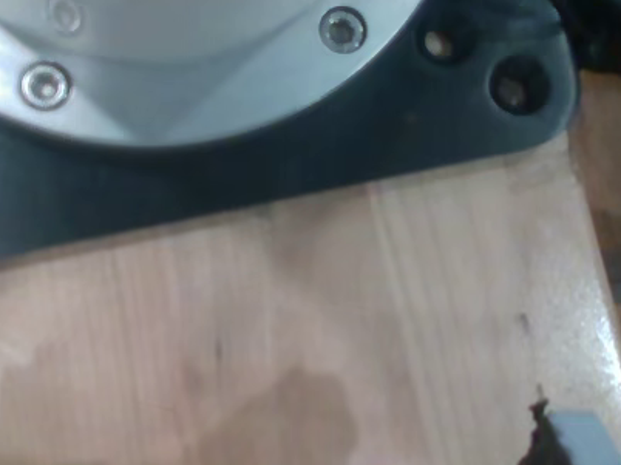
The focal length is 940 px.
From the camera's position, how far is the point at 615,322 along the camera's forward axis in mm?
187

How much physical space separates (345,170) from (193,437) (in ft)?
0.186

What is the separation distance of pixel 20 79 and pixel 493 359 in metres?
0.101

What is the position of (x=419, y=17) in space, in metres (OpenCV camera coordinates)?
(0.021, -0.042, 0.182)

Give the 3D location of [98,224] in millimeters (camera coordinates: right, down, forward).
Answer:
(-39, -1, 172)

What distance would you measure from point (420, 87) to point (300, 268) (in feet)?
0.137

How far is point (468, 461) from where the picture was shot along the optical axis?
181 millimetres

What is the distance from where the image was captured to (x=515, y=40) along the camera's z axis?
0.184 meters

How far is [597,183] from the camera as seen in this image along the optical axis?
3.230 ft

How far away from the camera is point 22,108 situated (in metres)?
0.160

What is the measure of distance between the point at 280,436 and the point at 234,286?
29 millimetres

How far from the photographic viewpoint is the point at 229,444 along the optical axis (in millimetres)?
176

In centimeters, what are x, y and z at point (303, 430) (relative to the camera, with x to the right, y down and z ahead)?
(-0.1, 3.7, 17.7)

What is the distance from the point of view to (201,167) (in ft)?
0.573

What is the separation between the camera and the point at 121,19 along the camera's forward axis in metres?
0.149

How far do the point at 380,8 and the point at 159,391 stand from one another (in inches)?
3.18

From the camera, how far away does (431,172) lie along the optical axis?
0.184 meters

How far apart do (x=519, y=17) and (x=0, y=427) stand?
0.408 feet

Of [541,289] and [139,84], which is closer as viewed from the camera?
[139,84]
